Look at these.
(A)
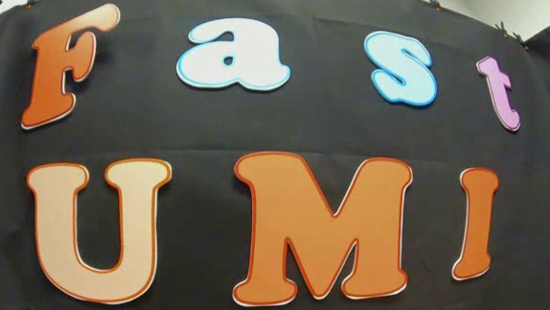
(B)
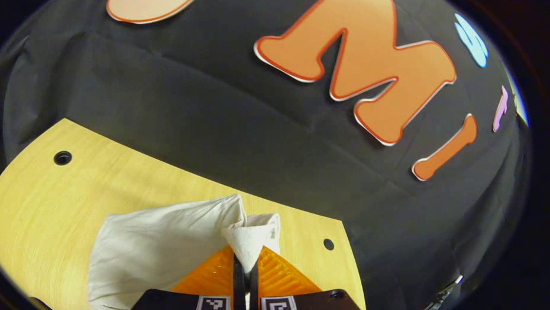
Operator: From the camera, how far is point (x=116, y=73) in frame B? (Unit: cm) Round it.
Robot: 27cm.
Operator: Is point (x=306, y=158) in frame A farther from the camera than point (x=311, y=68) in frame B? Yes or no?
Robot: Yes.
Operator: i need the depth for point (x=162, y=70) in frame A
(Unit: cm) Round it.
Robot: 52cm.
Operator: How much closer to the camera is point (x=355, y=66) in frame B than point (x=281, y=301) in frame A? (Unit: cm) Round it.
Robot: 17cm.
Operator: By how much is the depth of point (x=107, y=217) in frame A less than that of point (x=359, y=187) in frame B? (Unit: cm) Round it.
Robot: 11cm.
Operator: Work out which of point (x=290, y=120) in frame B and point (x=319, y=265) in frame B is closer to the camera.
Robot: Point (x=290, y=120) in frame B.
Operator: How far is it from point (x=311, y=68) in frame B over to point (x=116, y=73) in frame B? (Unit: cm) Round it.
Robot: 40cm.
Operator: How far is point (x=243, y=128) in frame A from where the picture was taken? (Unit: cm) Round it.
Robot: 52cm.
